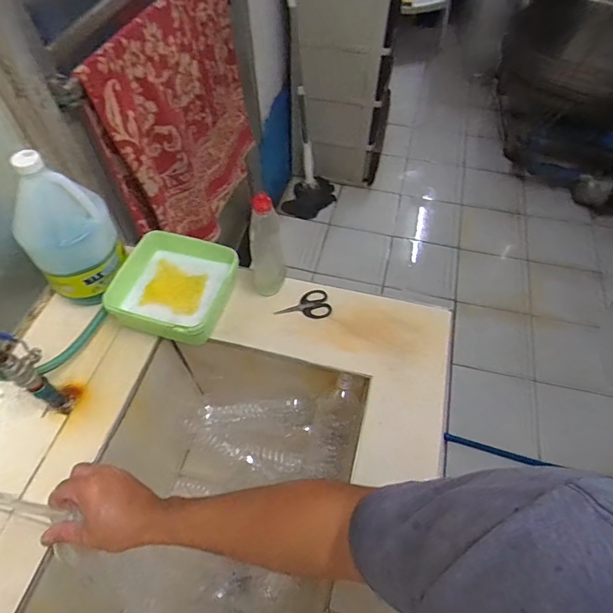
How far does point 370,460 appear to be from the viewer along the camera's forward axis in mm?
701

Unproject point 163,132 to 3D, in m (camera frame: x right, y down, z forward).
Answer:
(-0.363, -0.444, 1.120)

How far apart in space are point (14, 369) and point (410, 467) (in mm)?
615

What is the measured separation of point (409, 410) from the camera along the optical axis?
2.513ft

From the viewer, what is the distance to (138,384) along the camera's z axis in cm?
79.7

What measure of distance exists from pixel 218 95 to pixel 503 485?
5.132 feet

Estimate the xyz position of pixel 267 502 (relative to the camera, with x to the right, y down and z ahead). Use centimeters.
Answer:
(-4.1, 20.3, 45.5)

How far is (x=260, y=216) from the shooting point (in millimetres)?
750

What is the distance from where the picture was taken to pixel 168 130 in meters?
1.126

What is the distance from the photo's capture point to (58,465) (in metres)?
0.707

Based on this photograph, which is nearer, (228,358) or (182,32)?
(228,358)

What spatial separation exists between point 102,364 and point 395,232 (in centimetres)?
213.0

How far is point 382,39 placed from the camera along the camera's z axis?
1.928 meters

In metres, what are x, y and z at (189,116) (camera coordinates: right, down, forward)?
(-0.348, -0.567, 1.309)

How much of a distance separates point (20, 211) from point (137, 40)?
0.506 m

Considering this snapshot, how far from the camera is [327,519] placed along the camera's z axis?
16.97 inches

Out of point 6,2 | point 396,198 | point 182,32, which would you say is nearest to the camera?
point 6,2

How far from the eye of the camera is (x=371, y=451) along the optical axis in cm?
71.0

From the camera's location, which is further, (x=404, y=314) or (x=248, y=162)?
(x=248, y=162)

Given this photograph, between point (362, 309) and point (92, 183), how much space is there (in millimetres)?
599

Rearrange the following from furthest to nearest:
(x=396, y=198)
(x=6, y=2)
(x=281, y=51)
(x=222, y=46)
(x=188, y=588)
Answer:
(x=396, y=198), (x=281, y=51), (x=222, y=46), (x=188, y=588), (x=6, y=2)

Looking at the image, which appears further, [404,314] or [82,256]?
[404,314]

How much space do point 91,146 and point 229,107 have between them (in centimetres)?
82.2
